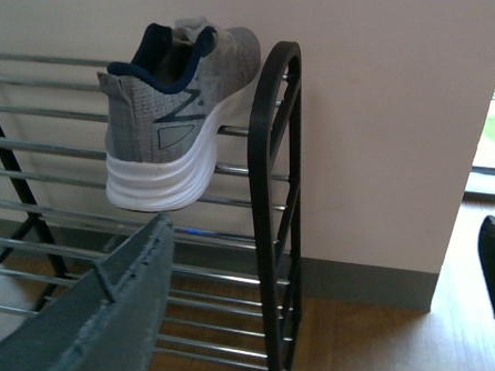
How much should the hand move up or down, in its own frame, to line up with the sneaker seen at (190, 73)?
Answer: down by 64 mm
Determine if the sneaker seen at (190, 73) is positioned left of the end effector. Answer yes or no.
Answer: yes
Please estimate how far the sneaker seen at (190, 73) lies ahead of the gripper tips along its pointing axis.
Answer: about 238 mm
